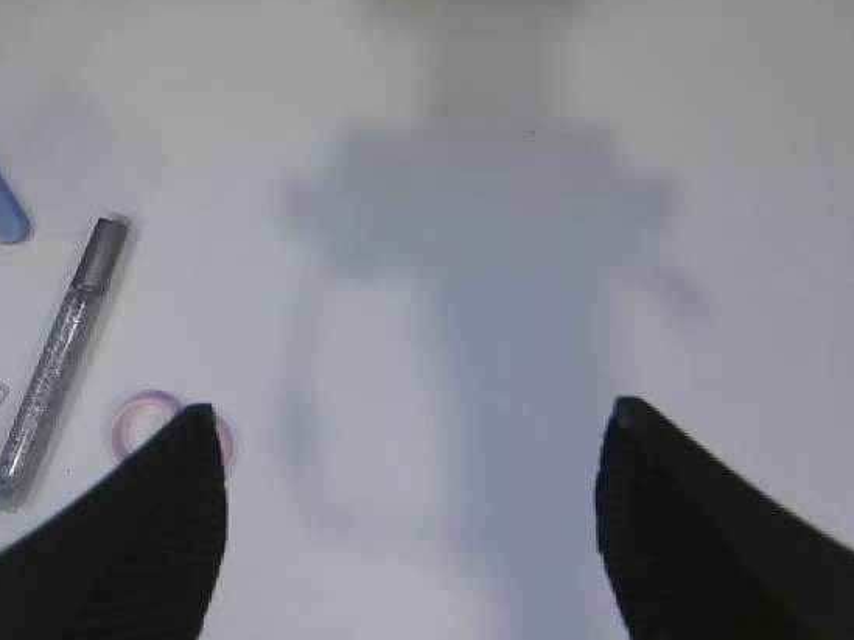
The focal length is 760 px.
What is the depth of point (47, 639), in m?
0.064
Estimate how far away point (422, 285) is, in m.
0.338
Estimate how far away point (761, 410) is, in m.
0.328
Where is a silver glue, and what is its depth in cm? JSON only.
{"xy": [56, 360], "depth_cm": 32.8}
